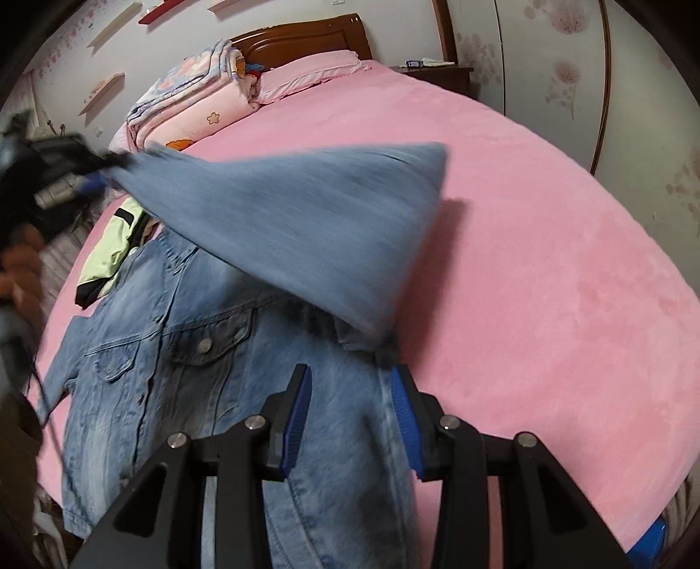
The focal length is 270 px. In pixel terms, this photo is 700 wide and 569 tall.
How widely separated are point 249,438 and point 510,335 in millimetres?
183

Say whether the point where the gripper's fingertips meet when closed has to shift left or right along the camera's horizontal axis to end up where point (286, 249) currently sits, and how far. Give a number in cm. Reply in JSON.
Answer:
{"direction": "left", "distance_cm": 4.0}

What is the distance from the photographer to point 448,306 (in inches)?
8.01

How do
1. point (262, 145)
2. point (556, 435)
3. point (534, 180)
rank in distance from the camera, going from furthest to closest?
1. point (262, 145)
2. point (534, 180)
3. point (556, 435)

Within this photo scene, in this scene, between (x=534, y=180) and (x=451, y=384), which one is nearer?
(x=451, y=384)

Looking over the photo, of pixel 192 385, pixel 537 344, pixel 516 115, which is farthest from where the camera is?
pixel 516 115

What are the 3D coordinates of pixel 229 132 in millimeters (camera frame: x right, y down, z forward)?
(-510, -710, 874)

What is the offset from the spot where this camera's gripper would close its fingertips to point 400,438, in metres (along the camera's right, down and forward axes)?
(0.029, 0.047, 0.019)

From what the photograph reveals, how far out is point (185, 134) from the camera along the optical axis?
36.81 inches

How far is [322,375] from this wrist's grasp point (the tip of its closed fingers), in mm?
70

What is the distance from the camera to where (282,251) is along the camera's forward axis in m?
0.155

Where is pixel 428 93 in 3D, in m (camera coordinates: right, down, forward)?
(0.227, -0.608, 0.586)

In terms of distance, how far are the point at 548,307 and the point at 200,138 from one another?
1.442 meters

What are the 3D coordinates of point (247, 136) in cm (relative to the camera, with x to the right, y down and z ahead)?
(-34.3, -55.1, 72.1)

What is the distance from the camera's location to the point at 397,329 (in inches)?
7.99

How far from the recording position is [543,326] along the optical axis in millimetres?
170

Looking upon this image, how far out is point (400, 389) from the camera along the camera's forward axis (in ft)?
0.342

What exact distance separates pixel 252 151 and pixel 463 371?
69.9 centimetres

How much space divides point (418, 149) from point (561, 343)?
192 mm

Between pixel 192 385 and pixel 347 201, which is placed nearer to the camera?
pixel 347 201

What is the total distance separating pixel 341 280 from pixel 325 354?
0.075 metres

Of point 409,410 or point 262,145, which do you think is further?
point 262,145

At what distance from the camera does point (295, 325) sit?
22.7 cm

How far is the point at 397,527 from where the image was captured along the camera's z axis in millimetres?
118

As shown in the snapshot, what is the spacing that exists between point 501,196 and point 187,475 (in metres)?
0.356

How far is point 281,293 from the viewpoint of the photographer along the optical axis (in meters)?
0.256

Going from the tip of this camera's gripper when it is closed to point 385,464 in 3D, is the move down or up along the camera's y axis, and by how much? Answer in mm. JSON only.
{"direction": "down", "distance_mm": 63}
